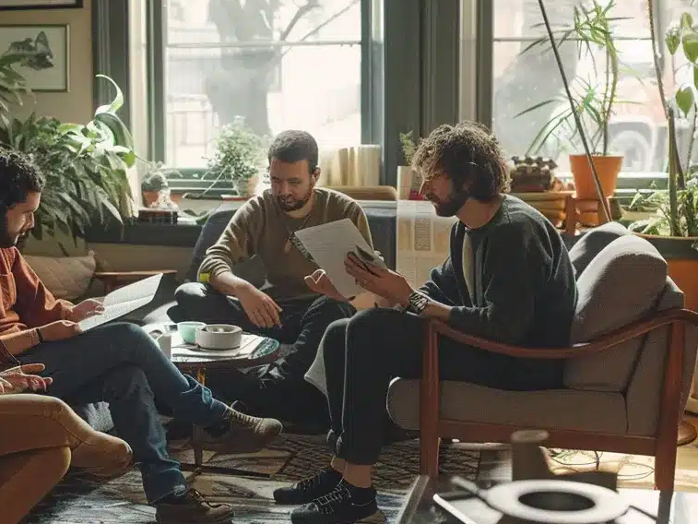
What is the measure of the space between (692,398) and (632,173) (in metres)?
0.97

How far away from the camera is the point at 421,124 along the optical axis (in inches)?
235

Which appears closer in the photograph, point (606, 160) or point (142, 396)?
point (142, 396)

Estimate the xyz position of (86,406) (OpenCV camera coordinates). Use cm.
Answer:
(-70, 39, 397)

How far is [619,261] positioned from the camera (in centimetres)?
397

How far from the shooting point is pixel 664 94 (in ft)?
18.6

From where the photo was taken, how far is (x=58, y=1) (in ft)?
19.7

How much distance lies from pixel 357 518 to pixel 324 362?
46 centimetres

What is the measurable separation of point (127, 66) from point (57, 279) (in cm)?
96

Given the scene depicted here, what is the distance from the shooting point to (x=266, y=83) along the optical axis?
20.2ft

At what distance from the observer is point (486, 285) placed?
3952mm

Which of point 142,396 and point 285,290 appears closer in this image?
point 142,396

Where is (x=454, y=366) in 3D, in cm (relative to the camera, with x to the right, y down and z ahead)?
(27, 27, 401)

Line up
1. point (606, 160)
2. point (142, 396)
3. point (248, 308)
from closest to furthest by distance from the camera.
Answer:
point (142, 396), point (248, 308), point (606, 160)

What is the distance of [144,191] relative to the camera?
6.06 m

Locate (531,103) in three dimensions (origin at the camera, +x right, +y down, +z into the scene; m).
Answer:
(0.71, -0.62, 6.07)

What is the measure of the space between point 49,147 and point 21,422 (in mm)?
2606

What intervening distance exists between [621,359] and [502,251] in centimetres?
43

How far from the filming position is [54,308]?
419 centimetres

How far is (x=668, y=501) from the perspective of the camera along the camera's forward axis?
3.27m

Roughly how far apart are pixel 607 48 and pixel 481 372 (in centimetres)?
218

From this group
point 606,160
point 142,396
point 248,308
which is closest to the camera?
point 142,396

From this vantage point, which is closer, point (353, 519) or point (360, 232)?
point (353, 519)
